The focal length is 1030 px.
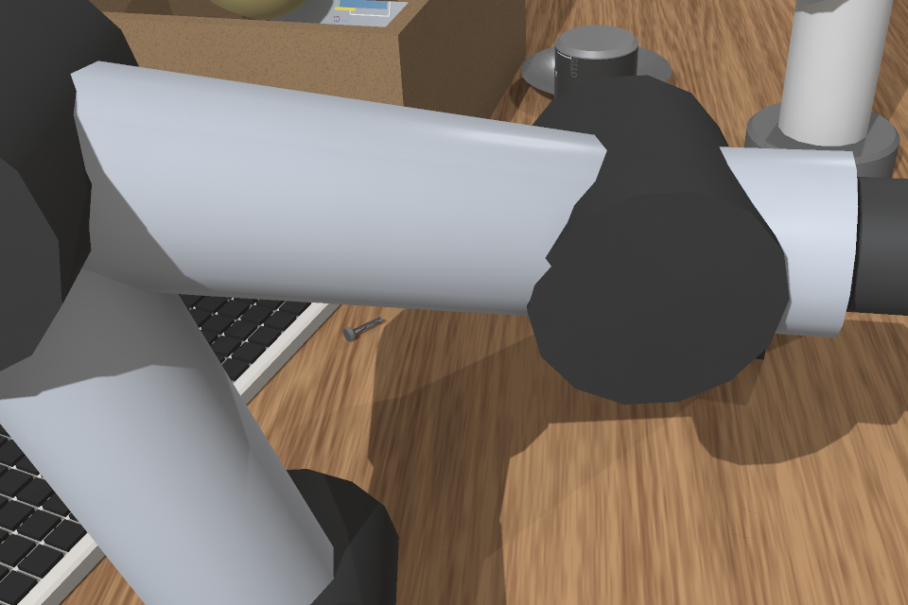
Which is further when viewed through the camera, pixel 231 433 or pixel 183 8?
pixel 183 8

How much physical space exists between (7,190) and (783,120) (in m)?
0.735

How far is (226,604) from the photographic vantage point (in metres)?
0.340

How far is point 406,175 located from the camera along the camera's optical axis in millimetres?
302

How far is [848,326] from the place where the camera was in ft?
2.271

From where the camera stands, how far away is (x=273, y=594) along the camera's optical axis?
0.347 metres

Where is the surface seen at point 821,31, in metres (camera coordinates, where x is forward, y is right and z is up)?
(0.789, 0.281, 0.207)

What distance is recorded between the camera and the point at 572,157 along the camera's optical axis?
1.089 ft

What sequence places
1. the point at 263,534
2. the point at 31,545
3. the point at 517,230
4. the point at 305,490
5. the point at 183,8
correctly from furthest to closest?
1. the point at 183,8
2. the point at 31,545
3. the point at 305,490
4. the point at 263,534
5. the point at 517,230

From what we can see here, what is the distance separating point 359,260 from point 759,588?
32.1 cm

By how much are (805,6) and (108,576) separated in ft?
2.088

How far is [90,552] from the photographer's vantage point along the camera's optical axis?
541 millimetres

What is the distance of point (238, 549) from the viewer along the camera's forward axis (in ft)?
1.094

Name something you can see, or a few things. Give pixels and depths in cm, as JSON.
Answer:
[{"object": "bolt", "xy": [353, 332], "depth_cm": 70.0}]

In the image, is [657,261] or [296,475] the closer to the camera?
[657,261]

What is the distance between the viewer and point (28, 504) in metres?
0.570

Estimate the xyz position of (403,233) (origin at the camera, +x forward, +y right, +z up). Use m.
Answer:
(0.303, -0.015, 0.020)

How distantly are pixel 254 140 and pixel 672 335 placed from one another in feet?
0.492
